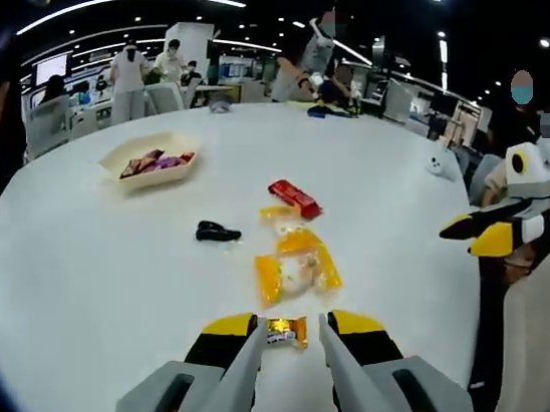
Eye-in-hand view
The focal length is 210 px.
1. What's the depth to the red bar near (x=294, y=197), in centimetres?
Maybe 28.5 centimetres.
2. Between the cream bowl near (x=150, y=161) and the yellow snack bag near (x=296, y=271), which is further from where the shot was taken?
Probably the cream bowl.
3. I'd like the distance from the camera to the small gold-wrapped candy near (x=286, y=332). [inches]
Close to 5.3 inches.
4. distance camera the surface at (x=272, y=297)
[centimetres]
Maybe 16.1 centimetres.
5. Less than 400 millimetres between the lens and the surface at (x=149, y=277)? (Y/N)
Y
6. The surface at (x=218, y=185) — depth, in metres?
0.317 metres.
